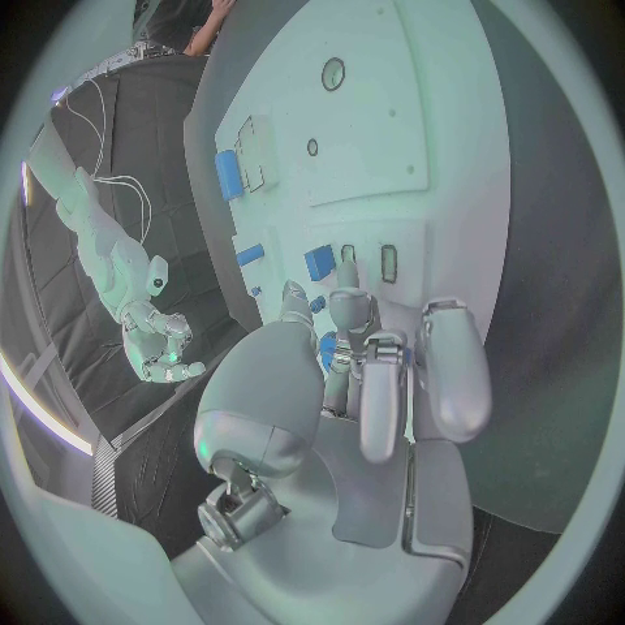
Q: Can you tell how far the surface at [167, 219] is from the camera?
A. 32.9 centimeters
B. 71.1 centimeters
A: B.
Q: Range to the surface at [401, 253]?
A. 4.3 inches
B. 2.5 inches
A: A.
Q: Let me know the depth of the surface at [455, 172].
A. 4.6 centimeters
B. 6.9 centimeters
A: B.
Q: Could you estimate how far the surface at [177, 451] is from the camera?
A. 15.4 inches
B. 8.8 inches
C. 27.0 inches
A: C.
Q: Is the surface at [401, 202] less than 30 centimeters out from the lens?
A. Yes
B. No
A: A.
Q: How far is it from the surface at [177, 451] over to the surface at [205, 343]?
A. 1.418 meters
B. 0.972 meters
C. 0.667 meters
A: C.
